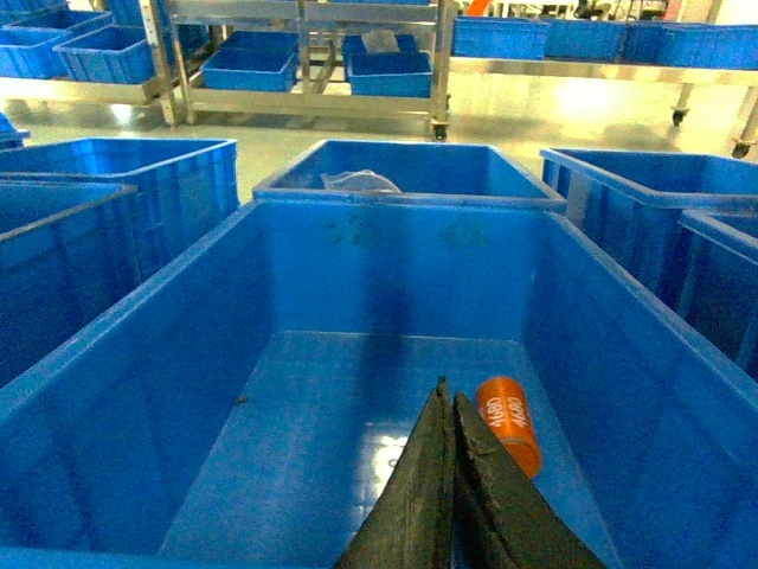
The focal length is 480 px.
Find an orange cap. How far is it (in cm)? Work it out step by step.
Position in the image: (501, 397)
Edge pixels: (488, 380), (541, 464)
Span in the image = sqrt((541 - 488)^2 + (464 - 380)^2) = 99 px
True span ≈ 8.1 cm
Distance from the camera = focal length * true span / span in the image = 480 * 8.1 / 99 = 39.3 cm
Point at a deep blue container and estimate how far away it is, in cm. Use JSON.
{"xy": [185, 178], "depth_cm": 73.5}
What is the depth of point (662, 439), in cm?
26.1
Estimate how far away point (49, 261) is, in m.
0.413
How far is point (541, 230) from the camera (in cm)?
49.8
